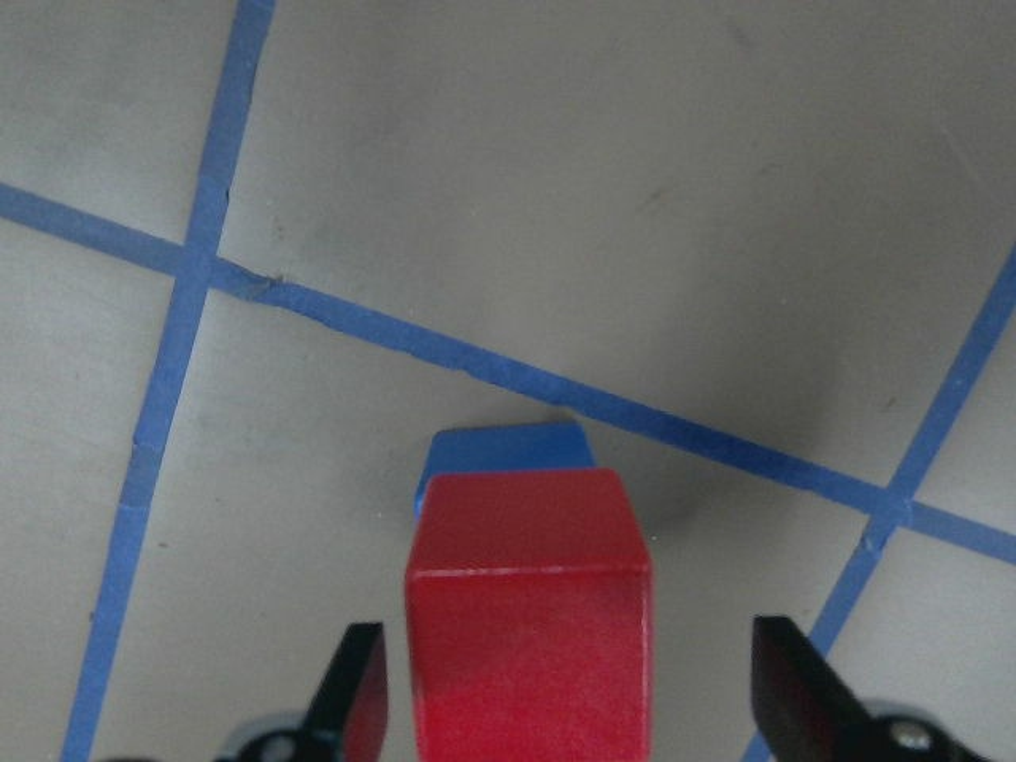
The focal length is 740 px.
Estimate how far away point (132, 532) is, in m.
0.25
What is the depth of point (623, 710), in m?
0.15
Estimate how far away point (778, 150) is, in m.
0.21
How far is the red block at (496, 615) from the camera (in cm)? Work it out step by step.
Physical size ≈ 4.6 cm
Edges: (408, 615), (650, 615)
Size in the image = 650 − 408 = 242 px
Depth = focal length × physical size / size in the image = 740 × 4.6 / 242 = 14.1 cm
